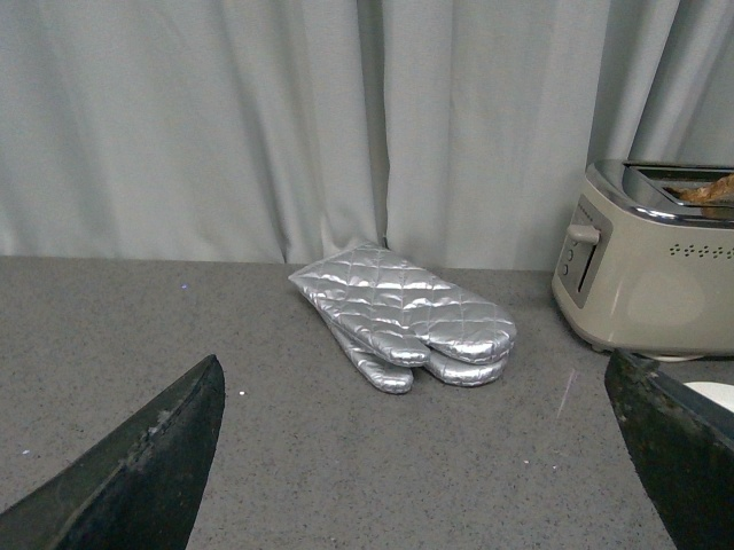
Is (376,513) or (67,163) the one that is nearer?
(376,513)

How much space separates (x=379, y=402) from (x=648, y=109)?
495 millimetres

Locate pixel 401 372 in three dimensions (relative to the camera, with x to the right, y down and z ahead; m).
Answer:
(0.036, 0.094, 0.470)

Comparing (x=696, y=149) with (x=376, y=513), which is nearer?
(x=376, y=513)

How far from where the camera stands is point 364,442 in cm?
42.1

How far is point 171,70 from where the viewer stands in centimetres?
54.2

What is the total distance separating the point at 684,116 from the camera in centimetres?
57.5

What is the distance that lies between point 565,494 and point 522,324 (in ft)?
0.781

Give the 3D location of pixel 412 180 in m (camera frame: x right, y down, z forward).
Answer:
(0.060, -0.132, 0.598)

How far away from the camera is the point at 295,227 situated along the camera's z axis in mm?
669

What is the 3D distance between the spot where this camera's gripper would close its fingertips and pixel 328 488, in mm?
321

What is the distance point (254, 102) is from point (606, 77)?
431 mm

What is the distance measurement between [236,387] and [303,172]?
30.7cm

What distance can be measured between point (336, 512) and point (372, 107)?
0.455 m

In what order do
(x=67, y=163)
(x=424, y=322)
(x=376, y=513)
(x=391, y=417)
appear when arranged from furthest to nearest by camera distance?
(x=67, y=163) > (x=424, y=322) > (x=391, y=417) > (x=376, y=513)

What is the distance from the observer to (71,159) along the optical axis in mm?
608

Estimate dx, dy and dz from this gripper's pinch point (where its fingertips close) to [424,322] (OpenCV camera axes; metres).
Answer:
(0.056, 0.028, 0.417)

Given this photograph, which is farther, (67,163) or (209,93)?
(67,163)

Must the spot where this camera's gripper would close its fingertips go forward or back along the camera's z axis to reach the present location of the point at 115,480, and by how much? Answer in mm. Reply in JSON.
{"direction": "back", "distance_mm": 38}

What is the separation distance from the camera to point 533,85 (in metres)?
0.543

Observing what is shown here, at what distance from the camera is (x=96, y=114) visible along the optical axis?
1.878ft

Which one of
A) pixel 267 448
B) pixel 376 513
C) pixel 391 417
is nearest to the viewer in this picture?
pixel 376 513

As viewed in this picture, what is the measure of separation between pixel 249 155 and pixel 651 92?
1.685 ft

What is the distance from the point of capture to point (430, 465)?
40.2 cm

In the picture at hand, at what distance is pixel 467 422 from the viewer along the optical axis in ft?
1.462

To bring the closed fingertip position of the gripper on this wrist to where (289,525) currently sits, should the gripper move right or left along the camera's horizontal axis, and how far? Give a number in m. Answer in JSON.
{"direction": "left", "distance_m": 0.070}

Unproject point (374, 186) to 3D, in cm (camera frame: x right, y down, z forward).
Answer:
(1.1, -13.1, 63.0)
